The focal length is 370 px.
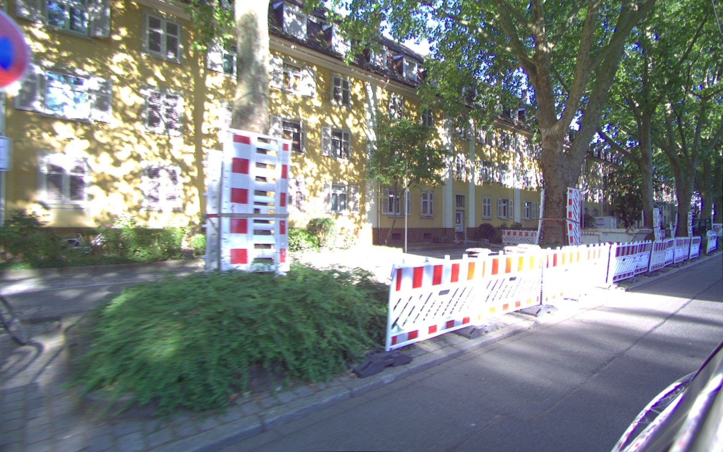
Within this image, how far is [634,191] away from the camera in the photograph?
5163 cm

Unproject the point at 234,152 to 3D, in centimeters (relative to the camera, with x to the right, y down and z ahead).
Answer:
(-165, -90, 506)

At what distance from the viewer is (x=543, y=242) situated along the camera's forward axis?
41.9 feet

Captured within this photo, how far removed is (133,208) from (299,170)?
766 centimetres

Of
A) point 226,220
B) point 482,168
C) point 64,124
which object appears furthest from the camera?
point 482,168

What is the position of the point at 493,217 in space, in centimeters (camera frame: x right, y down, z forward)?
(1148, -33, 3133)

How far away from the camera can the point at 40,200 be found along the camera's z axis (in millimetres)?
12604

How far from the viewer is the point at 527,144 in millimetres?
35727

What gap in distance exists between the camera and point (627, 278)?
10467 mm

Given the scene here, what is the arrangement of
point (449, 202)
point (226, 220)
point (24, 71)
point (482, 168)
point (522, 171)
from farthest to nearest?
1. point (522, 171)
2. point (482, 168)
3. point (449, 202)
4. point (226, 220)
5. point (24, 71)

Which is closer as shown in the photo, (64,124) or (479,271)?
(479,271)

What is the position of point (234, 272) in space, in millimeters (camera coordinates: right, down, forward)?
(-1535, 611, 4703)

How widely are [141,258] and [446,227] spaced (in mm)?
20168

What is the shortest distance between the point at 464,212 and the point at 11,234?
2558 centimetres

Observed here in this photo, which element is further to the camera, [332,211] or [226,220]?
[332,211]

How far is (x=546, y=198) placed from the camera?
13026 mm

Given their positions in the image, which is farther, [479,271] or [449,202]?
[449,202]

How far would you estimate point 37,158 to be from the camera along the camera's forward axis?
12.5m

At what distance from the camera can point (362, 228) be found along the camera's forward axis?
21812 mm

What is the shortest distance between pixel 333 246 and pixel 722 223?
40.5m

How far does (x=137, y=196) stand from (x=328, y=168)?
928cm

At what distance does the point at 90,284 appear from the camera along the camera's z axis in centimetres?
860

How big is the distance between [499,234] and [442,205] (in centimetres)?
541
